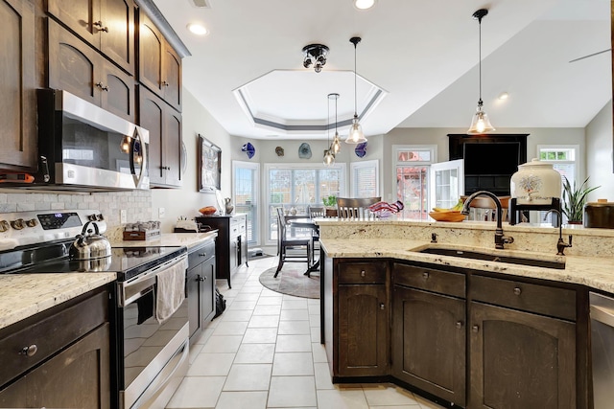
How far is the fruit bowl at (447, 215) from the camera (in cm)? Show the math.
Edges: (429, 216), (465, 216)
True size ≈ 27.5 cm
Apparent size = 465 - 429 = 36 px
Focal length ≈ 290 px
Depth = focal length · true size / apparent size = 290 · 27.5 / 36 = 221.5 cm
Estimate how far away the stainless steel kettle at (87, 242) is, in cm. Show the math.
Edges: (69, 249), (111, 249)
True size ≈ 22.7 cm
Apparent size = 111 - 69 = 42 px
Depth = focal length · true size / apparent size = 290 · 22.7 / 42 = 156.7 cm
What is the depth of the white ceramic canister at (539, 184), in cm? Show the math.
Edges: (510, 181), (562, 181)
True size ≈ 31.8 cm
Apparent size = 562 - 510 = 52 px
Depth = focal length · true size / apparent size = 290 · 31.8 / 52 = 177.3 cm
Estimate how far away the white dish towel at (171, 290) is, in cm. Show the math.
Edges: (185, 258), (159, 323)
True size ≈ 41.8 cm
Apparent size = √((185 - 159)² + (323 - 258)²) = 70 px
Depth = focal length · true size / apparent size = 290 · 41.8 / 70 = 173.2 cm
